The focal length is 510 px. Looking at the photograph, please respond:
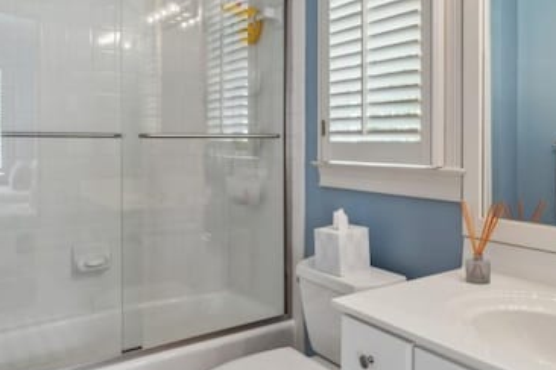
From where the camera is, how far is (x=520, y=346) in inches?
44.2

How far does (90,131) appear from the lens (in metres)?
2.43

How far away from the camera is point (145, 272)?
8.07 ft

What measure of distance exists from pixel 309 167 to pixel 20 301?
1.38 metres

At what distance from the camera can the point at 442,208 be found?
159 cm

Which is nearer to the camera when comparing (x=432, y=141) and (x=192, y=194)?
(x=432, y=141)

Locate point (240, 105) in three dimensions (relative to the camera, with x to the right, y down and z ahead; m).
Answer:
(-0.17, -0.39, 2.44)

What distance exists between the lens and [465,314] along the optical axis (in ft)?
3.66

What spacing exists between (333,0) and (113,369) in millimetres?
1620

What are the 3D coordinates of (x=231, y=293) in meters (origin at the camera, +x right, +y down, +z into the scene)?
(-0.21, 0.51, 2.50)

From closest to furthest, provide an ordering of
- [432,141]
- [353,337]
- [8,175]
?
[353,337] < [432,141] < [8,175]

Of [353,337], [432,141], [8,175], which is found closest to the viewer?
[353,337]

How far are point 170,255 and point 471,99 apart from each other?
1.63 m

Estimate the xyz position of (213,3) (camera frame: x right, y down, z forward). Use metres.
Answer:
(-0.30, -0.87, 2.41)

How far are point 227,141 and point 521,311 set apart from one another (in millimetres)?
1628

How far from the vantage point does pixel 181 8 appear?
2.44 metres

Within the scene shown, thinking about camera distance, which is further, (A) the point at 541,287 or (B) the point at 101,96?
(B) the point at 101,96

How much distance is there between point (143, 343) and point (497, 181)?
1.49 metres

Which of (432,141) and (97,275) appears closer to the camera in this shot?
(432,141)

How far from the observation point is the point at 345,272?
68.9 inches

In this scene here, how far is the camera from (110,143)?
2.44m

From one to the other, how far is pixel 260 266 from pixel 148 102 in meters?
0.94

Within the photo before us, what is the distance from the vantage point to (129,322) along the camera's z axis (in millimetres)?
2257
